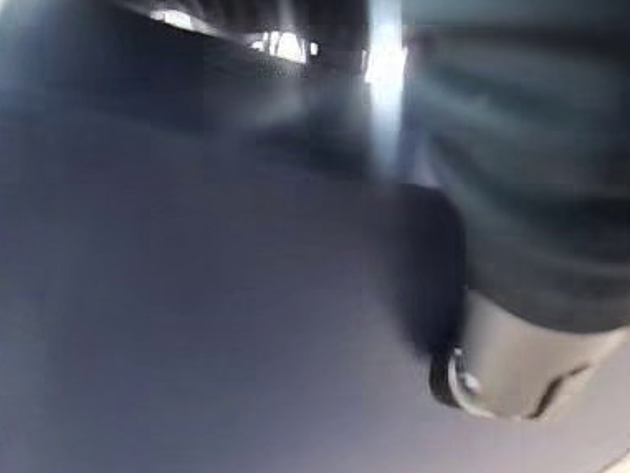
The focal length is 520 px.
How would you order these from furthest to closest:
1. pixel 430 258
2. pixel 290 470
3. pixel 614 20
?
pixel 290 470
pixel 430 258
pixel 614 20

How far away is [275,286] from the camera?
6.9 centimetres

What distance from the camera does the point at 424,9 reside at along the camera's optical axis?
0.058 m

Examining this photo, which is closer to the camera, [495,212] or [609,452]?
[495,212]

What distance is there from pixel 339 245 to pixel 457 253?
16mm

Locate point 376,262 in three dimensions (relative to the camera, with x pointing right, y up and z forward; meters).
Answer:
(0.008, -0.004, 0.070)

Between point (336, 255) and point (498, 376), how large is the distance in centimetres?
3.4

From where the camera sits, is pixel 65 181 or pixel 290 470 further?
pixel 290 470

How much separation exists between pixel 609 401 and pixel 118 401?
9.7 cm

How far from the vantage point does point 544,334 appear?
0.239 feet

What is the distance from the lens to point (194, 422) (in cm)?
8.2

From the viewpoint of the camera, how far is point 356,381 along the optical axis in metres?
0.085

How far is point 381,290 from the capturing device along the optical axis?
73mm

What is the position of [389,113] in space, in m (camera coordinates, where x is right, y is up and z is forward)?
(0.009, 0.015, 0.067)

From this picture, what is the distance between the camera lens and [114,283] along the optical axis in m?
0.063

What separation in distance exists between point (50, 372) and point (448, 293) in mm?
58

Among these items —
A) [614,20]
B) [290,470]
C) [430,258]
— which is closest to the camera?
[614,20]

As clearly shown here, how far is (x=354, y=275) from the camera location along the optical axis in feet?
0.231

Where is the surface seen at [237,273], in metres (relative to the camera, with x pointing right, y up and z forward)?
(-0.010, -0.005, 0.066)

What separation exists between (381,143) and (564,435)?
0.088 meters

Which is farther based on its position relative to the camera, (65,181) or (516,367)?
(516,367)

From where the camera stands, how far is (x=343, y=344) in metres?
0.078

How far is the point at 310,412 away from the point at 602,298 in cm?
4.7
